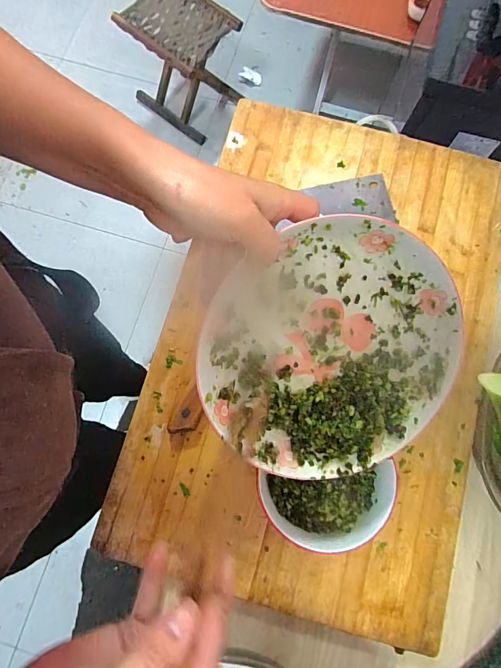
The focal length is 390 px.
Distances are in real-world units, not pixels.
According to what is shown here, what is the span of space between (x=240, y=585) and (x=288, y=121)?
1.745 feet

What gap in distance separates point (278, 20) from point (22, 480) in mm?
1639

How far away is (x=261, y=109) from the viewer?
1.641 feet

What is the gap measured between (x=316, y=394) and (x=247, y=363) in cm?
6.1

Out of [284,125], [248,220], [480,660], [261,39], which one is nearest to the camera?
[248,220]

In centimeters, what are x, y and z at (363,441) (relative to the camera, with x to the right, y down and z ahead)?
(9.3, 8.8, 32.0)

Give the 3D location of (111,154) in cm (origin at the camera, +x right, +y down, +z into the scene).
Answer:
(-7.5, -9.7, 21.0)

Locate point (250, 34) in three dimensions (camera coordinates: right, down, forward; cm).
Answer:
(-0.1, -105.0, 136.6)

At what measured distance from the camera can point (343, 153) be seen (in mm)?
483

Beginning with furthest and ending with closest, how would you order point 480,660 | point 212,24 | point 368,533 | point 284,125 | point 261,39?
1. point 261,39
2. point 212,24
3. point 284,125
4. point 480,660
5. point 368,533

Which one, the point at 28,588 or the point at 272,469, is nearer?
the point at 272,469

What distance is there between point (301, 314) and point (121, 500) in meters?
0.280

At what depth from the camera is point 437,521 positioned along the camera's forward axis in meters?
0.405

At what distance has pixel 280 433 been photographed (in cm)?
31.9

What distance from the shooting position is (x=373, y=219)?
0.846 ft

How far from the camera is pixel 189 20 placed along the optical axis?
3.546 feet

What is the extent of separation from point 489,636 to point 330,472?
274mm

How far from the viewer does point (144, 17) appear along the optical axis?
1076 mm

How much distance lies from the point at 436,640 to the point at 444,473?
0.161 m

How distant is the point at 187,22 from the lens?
3.541ft

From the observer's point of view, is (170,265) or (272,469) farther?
(170,265)

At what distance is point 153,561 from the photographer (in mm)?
223

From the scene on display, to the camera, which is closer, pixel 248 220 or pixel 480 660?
pixel 248 220
